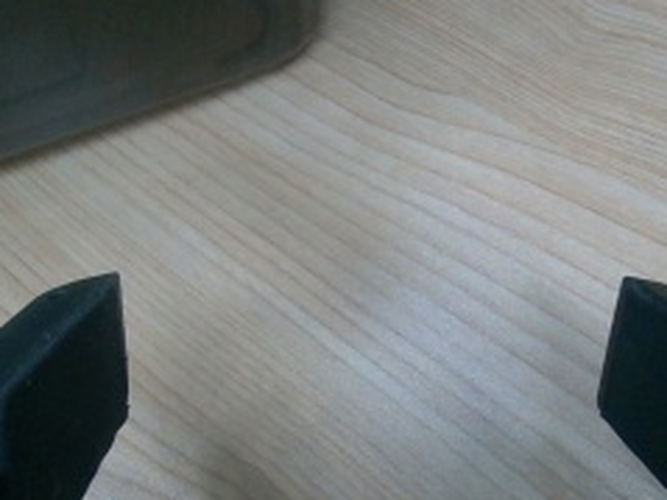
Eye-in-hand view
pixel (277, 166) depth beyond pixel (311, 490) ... 4.7 centimetres.
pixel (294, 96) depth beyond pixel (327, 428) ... 5.5 centimetres.
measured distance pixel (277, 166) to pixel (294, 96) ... 2.6 centimetres.
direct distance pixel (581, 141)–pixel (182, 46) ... 10.5 centimetres.
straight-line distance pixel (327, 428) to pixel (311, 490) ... 1.2 centimetres.
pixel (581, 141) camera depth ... 15.8 centimetres.
